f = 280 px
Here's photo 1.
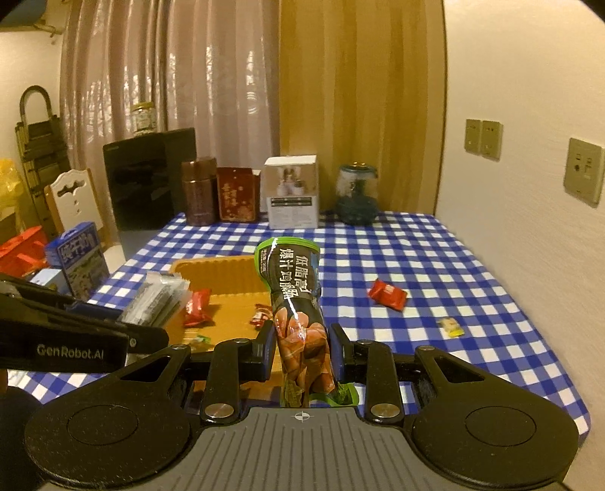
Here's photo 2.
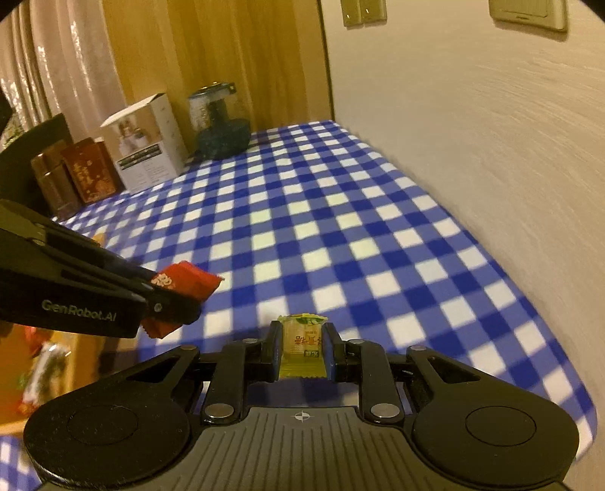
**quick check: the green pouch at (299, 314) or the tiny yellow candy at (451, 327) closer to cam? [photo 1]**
The green pouch.

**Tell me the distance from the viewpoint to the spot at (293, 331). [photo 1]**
Approx. 13.2 cm.

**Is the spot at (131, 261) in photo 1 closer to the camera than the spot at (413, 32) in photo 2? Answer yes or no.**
No.

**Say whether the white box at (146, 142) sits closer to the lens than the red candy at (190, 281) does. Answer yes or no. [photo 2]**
No.

